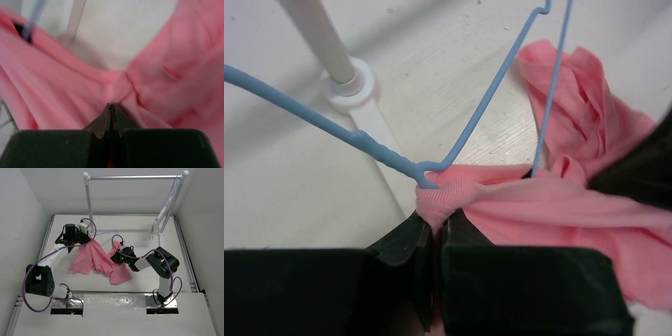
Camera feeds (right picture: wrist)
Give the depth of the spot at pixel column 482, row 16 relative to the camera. around 327 millimeters
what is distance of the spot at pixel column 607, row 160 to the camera around 286 millimeters
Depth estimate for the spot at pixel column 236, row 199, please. around 286 millimeters
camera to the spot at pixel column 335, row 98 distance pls around 276 millimeters
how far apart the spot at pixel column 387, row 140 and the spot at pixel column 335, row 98 around 67 millimeters
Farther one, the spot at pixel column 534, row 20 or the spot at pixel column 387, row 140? the spot at pixel column 534, row 20
